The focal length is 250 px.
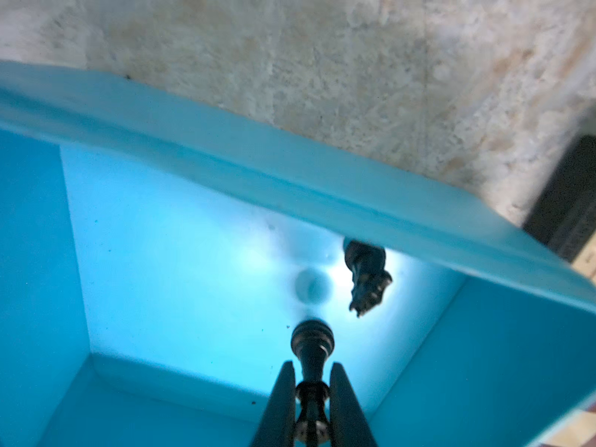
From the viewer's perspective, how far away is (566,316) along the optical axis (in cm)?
6.4

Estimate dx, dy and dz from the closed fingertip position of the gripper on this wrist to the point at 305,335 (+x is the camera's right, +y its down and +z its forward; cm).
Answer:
(0.0, -0.2, 3.0)

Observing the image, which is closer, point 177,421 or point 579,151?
point 579,151

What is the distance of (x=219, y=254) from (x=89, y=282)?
0.248 feet

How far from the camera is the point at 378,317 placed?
0.127 metres

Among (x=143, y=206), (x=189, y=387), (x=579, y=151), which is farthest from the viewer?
(x=189, y=387)

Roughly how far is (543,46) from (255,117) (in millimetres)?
98

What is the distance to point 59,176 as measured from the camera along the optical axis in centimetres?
11.2

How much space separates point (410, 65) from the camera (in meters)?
0.085

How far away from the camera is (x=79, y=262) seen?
0.434 feet

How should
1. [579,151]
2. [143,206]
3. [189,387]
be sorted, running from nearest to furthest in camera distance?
[579,151], [143,206], [189,387]

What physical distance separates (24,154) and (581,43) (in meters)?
0.192

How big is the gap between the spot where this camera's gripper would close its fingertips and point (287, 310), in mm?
42

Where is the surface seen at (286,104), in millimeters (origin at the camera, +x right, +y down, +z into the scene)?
(-4, -41, 95)

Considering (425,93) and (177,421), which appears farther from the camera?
(177,421)

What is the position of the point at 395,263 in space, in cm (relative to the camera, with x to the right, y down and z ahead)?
(4.5, 1.7, 11.3)

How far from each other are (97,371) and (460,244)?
0.720ft

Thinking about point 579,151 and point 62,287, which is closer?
point 579,151

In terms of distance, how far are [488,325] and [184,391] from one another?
0.180 meters

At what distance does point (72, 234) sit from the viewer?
125mm

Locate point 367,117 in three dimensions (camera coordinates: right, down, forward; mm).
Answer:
(26, -36, 93)

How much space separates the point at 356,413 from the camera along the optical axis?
67 mm

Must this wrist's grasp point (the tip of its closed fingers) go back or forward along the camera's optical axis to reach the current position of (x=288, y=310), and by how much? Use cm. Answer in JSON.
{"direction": "forward", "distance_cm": 3.9}

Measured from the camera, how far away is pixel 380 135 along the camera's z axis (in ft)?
0.312

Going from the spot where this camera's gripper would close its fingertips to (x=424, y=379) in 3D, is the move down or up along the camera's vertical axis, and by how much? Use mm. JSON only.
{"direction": "down", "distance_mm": 19}

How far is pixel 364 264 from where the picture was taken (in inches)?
3.88

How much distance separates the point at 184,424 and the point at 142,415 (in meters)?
0.027
